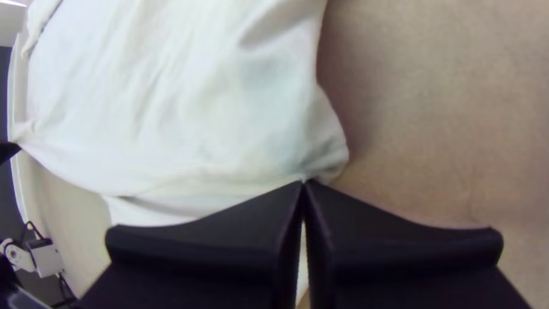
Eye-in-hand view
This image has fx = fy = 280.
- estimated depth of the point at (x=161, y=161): 15.8 cm
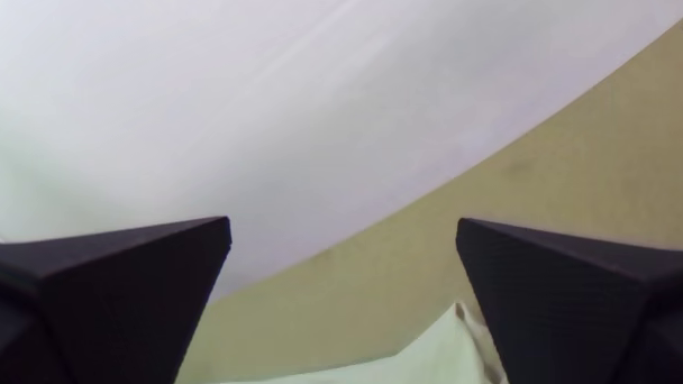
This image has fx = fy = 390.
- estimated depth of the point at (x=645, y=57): 33.8 cm
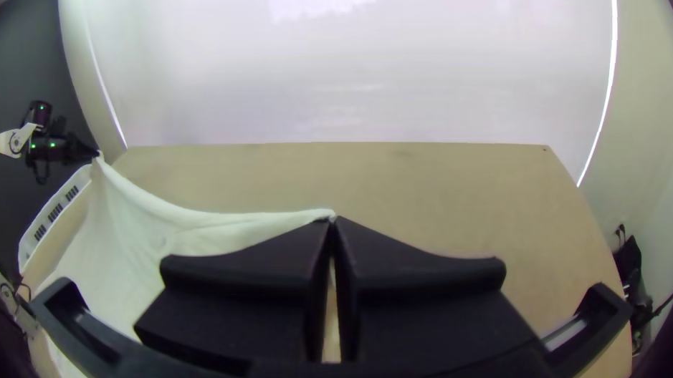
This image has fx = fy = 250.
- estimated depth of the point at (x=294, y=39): 44.3 cm
